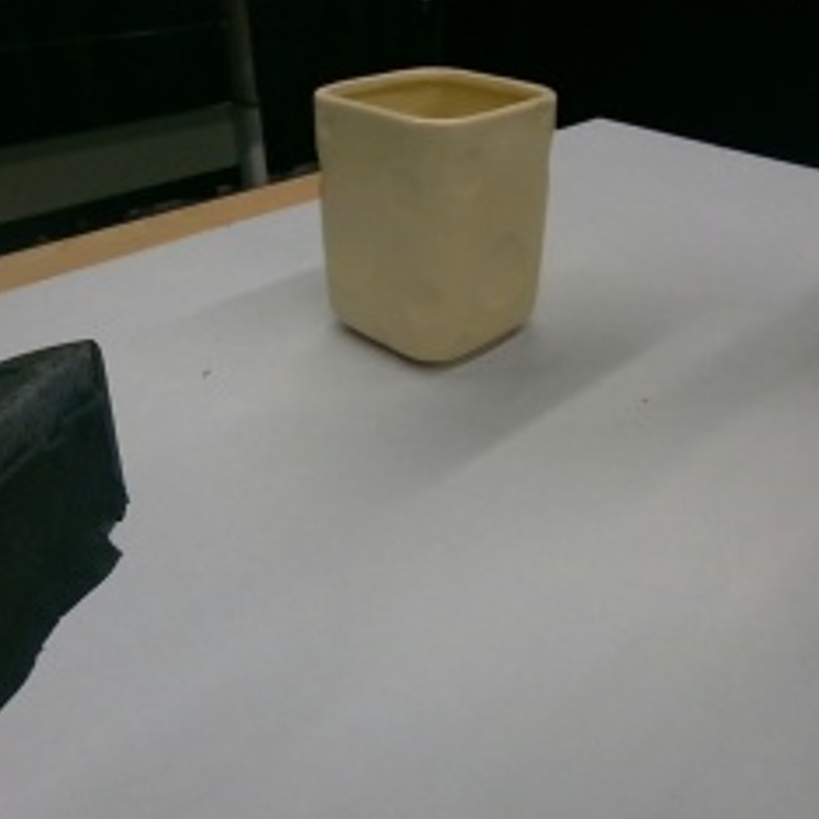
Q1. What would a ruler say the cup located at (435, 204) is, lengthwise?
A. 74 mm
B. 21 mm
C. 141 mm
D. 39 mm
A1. C.

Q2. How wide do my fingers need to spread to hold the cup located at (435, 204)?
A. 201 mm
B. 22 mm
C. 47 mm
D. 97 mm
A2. D.

